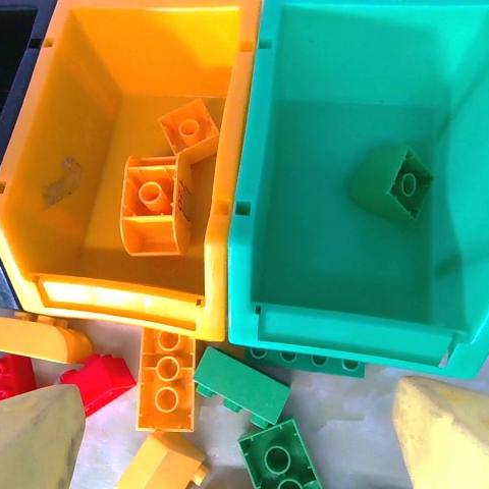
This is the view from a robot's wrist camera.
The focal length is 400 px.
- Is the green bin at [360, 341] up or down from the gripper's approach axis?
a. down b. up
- a.
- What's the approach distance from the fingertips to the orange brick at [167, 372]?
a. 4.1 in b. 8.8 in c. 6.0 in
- a.
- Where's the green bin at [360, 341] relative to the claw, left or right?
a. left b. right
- b.
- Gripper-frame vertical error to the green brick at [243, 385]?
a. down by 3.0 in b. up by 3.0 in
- a.
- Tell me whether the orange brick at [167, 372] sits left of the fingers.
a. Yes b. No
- a.
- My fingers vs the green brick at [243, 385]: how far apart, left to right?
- right by 0.2 in
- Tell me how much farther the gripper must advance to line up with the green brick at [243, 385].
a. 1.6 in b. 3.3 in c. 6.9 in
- b.
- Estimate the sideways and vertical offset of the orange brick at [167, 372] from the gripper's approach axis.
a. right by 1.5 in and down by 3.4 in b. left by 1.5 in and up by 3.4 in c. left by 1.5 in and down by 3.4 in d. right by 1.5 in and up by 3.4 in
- c.
